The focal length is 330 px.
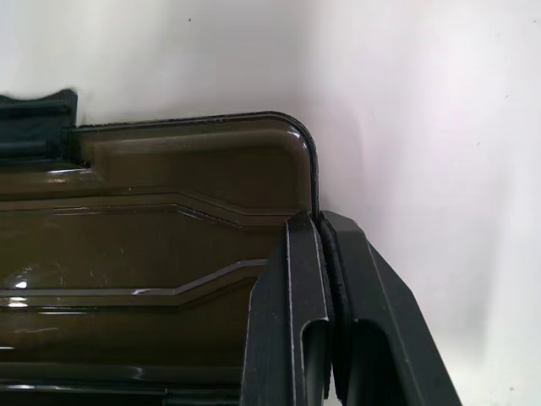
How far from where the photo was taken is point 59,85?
121 millimetres

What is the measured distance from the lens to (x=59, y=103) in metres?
0.113

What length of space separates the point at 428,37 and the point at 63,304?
0.498 feet

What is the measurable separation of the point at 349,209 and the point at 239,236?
0.118 ft

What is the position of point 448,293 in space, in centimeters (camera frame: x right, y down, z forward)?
(5.6, 2.8, 10.3)

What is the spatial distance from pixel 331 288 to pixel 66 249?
9.3 centimetres

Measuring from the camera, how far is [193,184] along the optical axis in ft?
0.344

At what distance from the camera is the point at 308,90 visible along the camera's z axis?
0.362ft

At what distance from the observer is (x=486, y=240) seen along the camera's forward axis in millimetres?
103

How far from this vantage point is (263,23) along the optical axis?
4.53 inches

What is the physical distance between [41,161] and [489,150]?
0.145m

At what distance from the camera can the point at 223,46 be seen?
0.381ft

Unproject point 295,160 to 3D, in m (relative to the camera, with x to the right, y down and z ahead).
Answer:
(0.008, -0.013, 0.101)

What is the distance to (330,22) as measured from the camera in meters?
0.112

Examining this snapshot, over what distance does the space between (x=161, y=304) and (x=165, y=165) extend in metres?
0.045

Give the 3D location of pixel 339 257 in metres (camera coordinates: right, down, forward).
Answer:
(0.015, 0.011, 0.069)

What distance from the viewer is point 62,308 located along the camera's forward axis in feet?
0.372

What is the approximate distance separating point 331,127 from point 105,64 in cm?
8.5
